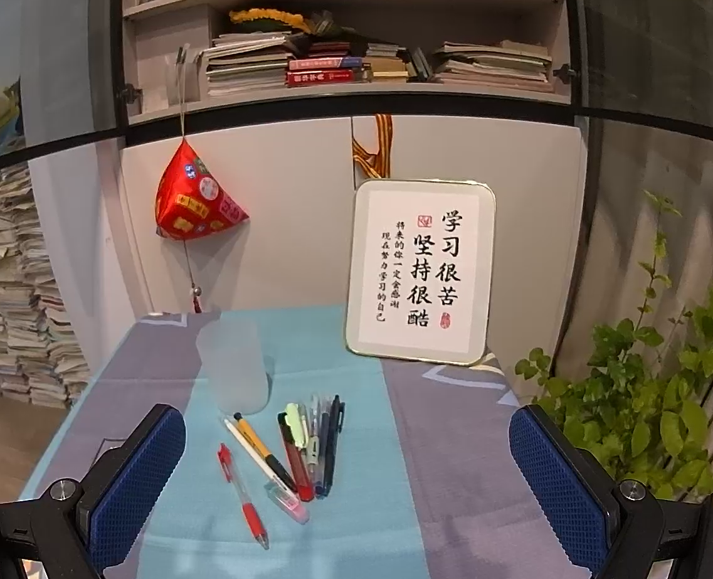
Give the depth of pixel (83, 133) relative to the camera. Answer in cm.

60.1 centimeters

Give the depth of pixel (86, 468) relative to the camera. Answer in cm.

32.7 centimeters

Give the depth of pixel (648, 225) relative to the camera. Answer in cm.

63.0 centimeters

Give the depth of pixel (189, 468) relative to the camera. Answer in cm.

35.0 centimeters

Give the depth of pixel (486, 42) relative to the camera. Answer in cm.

86.9 centimeters

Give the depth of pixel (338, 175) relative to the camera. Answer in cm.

76.7 centimeters

